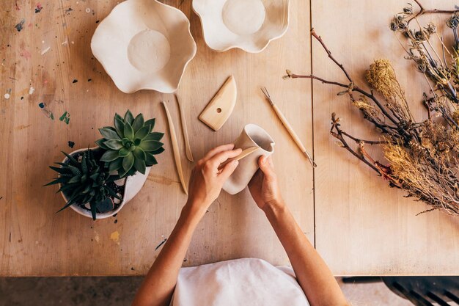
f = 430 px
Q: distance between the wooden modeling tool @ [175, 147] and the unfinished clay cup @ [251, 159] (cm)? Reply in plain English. The distance from the wooden modeling tool @ [175, 147] to the unfinished clay cup @ [251, 159] is 15.1 centimetres.
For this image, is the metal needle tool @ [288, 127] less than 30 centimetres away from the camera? No
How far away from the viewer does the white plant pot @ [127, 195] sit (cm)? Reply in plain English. The camera is separated from the white plant pot @ [127, 195] by 75.5 centimetres.
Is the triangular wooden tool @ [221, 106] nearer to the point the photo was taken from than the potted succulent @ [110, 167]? No
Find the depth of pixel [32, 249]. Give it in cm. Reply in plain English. Pixel [32, 249] is at a depth of 78.9 centimetres.
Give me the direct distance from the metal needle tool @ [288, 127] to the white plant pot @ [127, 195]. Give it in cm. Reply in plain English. The real-world distance between the metal needle tool @ [288, 127] and the white plant pot @ [127, 195] is approximately 32.2 centimetres.
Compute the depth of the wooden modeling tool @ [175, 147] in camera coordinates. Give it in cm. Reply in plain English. From the viewpoint of this photo, the wooden modeling tool @ [175, 147] is 80.8 centimetres away.
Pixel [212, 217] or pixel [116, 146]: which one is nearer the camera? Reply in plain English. Checking pixel [212, 217] against pixel [116, 146], the one with less depth is pixel [116, 146].
